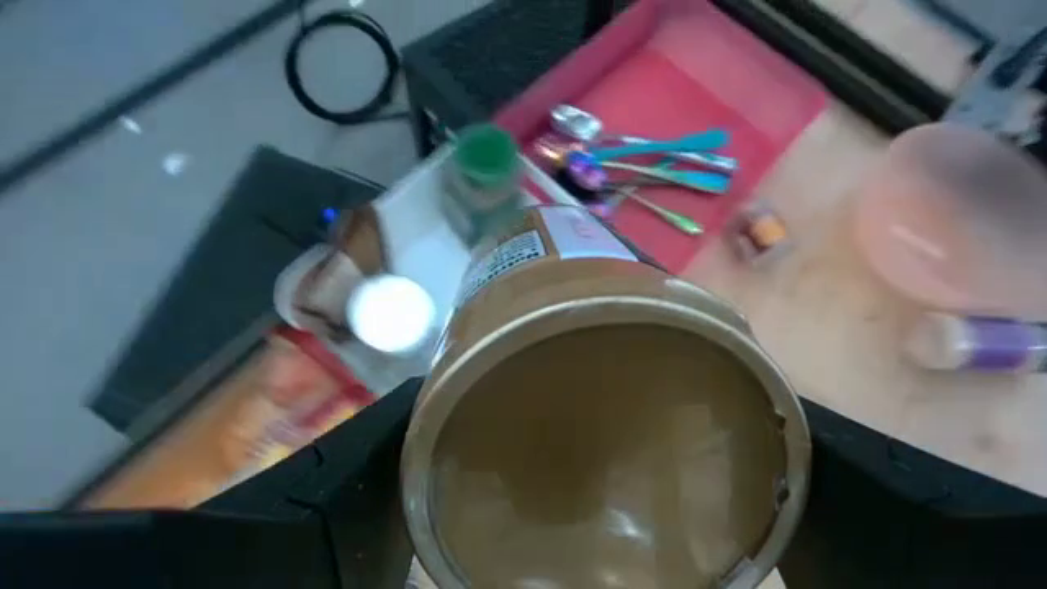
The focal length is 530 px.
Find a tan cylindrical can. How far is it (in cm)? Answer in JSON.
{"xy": [606, 467], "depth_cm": 8.6}
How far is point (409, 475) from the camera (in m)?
0.07
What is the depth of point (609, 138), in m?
0.49
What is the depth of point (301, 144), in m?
1.38
